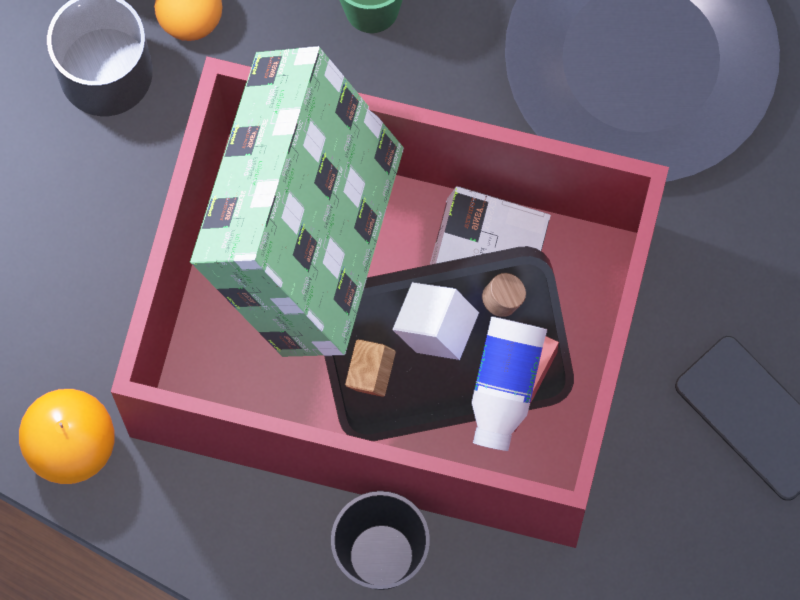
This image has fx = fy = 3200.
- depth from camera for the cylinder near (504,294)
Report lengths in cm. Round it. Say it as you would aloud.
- Two hundred sixty-eight centimetres
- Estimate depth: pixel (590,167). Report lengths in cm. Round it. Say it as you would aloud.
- Two hundred sixty-nine centimetres
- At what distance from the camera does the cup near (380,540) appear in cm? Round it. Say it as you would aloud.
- Two hundred seventy-six centimetres
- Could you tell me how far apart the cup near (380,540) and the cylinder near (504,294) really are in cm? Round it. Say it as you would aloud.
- Twenty-five centimetres
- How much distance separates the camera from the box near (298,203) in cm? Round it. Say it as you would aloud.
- Two hundred fifty-nine centimetres
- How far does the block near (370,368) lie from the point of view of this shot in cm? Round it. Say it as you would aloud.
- Two hundred sixty-nine centimetres
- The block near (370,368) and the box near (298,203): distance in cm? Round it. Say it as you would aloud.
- Eighteen centimetres
